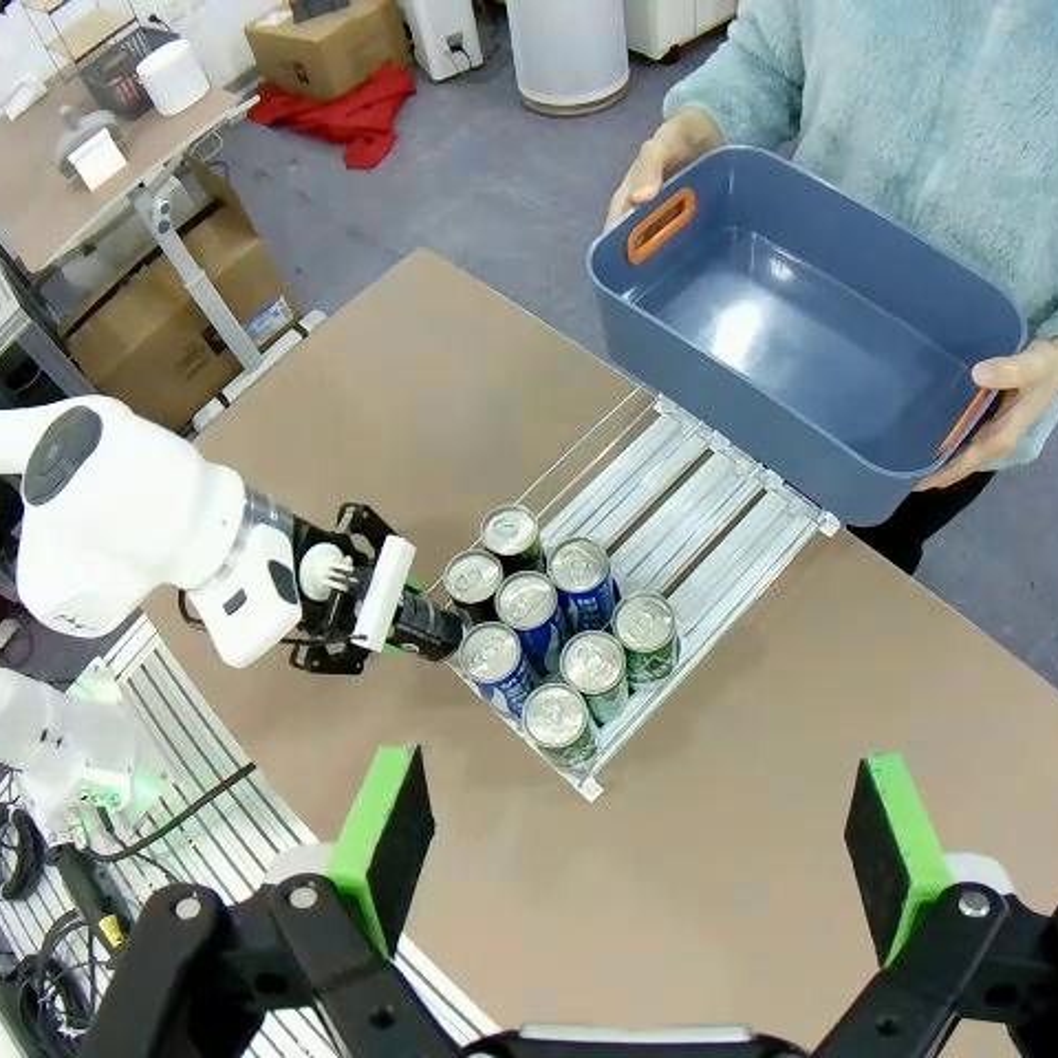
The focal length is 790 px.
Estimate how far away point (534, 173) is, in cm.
231.5
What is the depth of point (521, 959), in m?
0.654
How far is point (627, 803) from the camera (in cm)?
71.0
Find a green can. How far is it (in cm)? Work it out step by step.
Pixel: (644, 622)
Edge pixels: (622, 645), (677, 629)
Size in pixels = sqrt((677 - 622)**2 + (645 - 629)**2) = 57 px
Real size ~ 4.6 cm
Distance = focal length * real size / size in pixels = 790 * 4.6 / 57 = 63.8 cm
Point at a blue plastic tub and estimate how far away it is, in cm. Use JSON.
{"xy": [763, 298], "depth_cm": 66.9}
